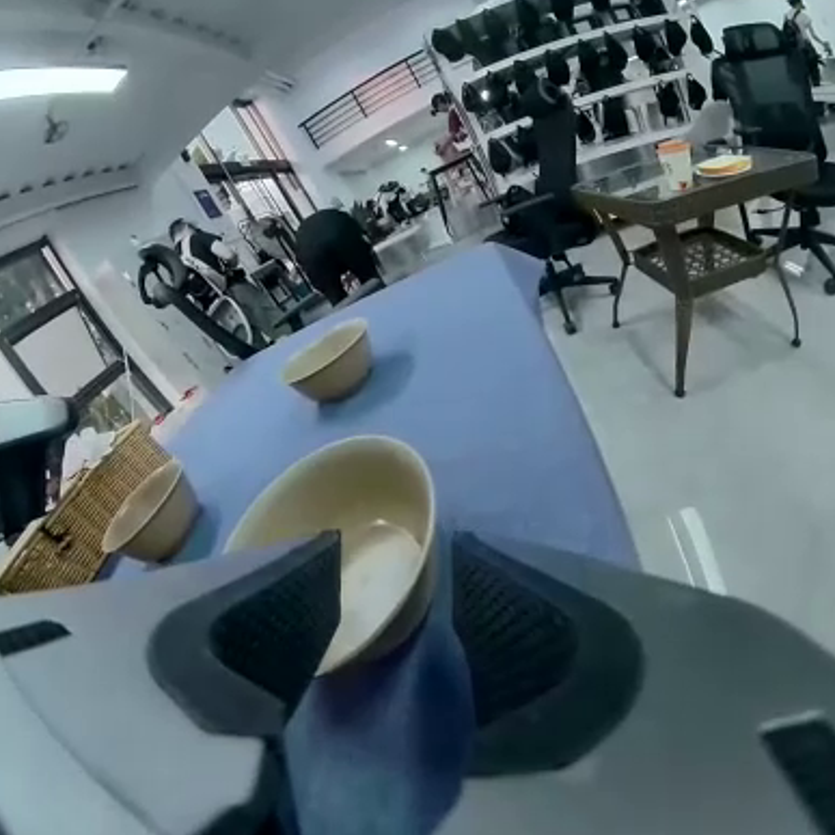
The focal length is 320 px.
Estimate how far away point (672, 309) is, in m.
1.224
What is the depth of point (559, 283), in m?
1.670
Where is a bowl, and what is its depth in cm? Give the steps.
Position in the image: (329, 370)
Edge pixels: (298, 391), (368, 342)
Size in pixels = √((368 − 298)² + (391 − 342)²) = 85 px
Actual size ≈ 8.8 cm
Distance = focal length × actual size / size in pixels = 320 × 8.8 / 85 = 33.1 cm
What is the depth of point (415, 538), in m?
0.155
